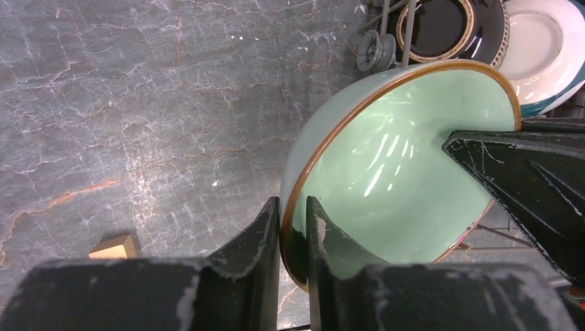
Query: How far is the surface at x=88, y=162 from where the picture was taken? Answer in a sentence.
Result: The camera is separated from the surface at x=88, y=162 by 244 millimetres.
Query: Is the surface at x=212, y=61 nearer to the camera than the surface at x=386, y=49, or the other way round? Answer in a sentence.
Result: Measured from the camera, the closer of the surface at x=386, y=49 and the surface at x=212, y=61 is the surface at x=386, y=49.
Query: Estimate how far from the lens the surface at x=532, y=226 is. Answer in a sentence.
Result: From the lens, the surface at x=532, y=226 is about 135 millimetres away.
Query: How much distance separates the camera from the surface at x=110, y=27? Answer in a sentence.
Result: From where the picture was taken, the surface at x=110, y=27 is about 236 millimetres away.
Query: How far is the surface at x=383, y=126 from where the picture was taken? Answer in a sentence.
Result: The surface at x=383, y=126 has a depth from the camera of 156 millimetres.
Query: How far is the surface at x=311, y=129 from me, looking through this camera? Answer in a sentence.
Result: The distance from the camera to the surface at x=311, y=129 is 118 millimetres.
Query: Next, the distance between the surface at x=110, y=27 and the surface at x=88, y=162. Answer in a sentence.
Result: The actual distance between the surface at x=110, y=27 and the surface at x=88, y=162 is close to 109 millimetres.
